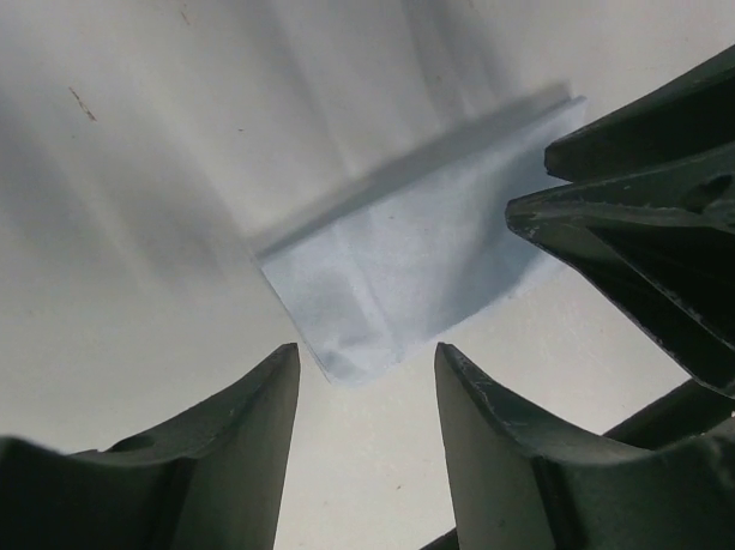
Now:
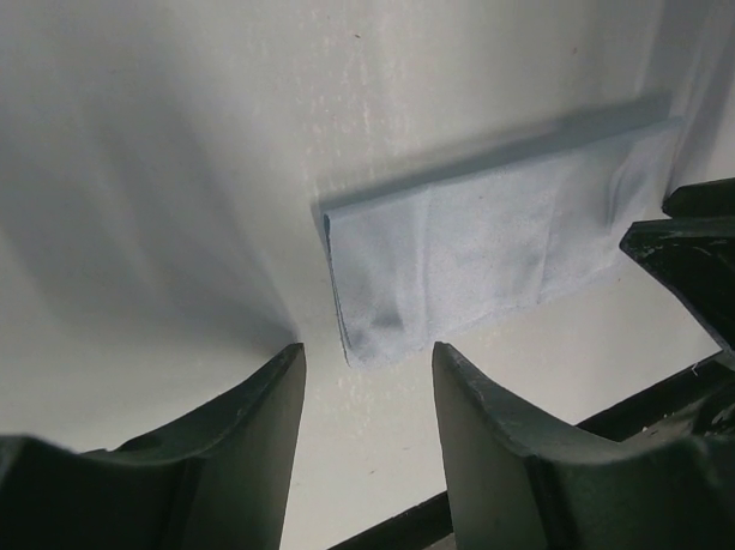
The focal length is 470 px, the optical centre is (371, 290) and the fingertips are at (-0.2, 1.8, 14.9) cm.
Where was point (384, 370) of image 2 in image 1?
[369, 385]
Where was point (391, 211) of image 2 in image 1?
[314, 247]
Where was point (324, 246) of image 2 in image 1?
[267, 286]
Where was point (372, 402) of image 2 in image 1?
[370, 416]
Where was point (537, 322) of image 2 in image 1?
[522, 316]
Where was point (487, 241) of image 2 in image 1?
[423, 253]
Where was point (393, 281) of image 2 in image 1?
[345, 304]
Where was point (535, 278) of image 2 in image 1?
[493, 276]
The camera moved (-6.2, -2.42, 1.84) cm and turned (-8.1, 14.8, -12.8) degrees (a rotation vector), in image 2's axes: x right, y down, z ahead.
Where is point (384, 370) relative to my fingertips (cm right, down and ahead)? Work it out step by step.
Same point in image 1: (369, 385)
Lens distortion: small
With the camera's turn undone = (369, 385) rotated by (8.1, -14.8, 12.8) degrees = (232, 303)
Disparity in x = 232 − 384 = -152 px
Pixels from centre = 232 − 371 = -139 px
Depth = (focal length × move right − pixels from centre × move ahead) / disparity = (470 × (-6.2) − (-139) × 1.84) / (-152) = (-2914 − (-255.76)) / (-152) = -2658.24 / (-152) = 17.5 cm
Right of the camera = (x − centre x) × depth / focal length = (384 − 371) × 17.5 / 470 = 0.5 cm
Down from the camera = (y − centre y) × depth / focal length = (370 − 290) × 17.5 / 470 = 3.0 cm
From the fingertips = (right, down, depth) − fingertips = (0.5, 3.0, 17.5) − (-0.2, 1.8, 14.9) = (0.7, 1.2, 2.6) cm
Is that point where the fingertips would close? no
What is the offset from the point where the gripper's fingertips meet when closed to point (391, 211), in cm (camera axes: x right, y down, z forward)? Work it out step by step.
Same point in image 1: (314, 247)
Lens distortion: small
With the camera's turn undone = (314, 247) rotated by (8.1, -14.8, 12.8) degrees = (202, 146)
Disparity in x = 202 − 391 = -189 px
Pixels from centre = 202 − 371 = -169 px
Depth = (focal length × move right − pixels from centre × move ahead) / disparity = (470 × (-6.2) − (-169) × 1.84) / (-189) = (-2914 − (-310.96)) / (-189) = -2603.04 / (-189) = 13.8 cm
Right of the camera = (x − centre x) × depth / focal length = (391 − 371) × 13.8 / 470 = 0.6 cm
Down from the camera = (y − centre y) × depth / focal length = (211 − 290) × 13.8 / 470 = -2.3 cm
From the fingertips = (right, down, depth) − fingertips = (0.6, -2.3, 13.8) − (-0.2, 1.8, 14.9) = (0.8, -4.1, -1.1) cm
Is that point where the fingertips would close? no
